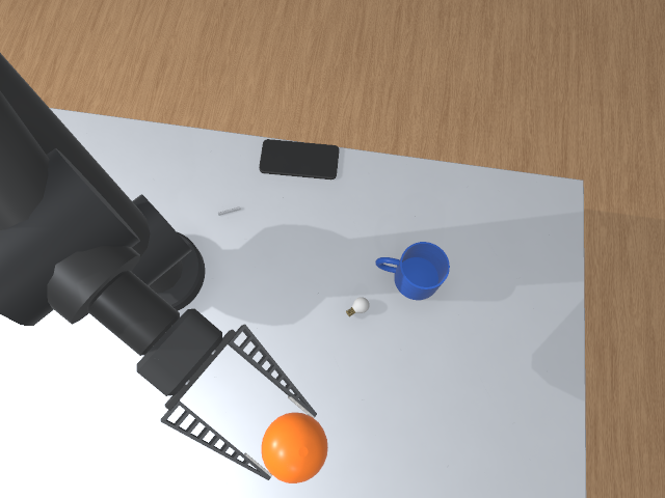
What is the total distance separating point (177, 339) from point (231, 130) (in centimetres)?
169.4

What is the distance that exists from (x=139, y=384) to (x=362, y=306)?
0.373 m

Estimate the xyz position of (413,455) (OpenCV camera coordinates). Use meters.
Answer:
(0.123, 0.316, 0.785)

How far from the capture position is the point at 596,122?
2.065 meters

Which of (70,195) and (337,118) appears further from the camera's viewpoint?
(337,118)

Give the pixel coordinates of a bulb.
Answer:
(358, 306)

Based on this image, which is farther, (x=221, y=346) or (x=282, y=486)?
(x=282, y=486)

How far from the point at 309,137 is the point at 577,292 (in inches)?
53.79

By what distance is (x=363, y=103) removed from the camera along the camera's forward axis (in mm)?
2084

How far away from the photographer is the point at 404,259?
87.4 centimetres

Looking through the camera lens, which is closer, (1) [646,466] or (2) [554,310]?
(2) [554,310]

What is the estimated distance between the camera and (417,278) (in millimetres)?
870

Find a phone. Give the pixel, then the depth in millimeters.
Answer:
(299,159), 935 millimeters

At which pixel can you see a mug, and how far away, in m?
(419, 270), 0.875 m

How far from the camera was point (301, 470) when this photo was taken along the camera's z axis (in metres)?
0.457

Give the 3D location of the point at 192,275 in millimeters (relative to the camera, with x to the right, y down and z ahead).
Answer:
(-227, 43, 836)

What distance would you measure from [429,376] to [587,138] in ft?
5.322

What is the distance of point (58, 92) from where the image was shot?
6.839 ft

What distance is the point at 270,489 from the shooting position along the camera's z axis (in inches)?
30.25

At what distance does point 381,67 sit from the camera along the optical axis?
2139mm
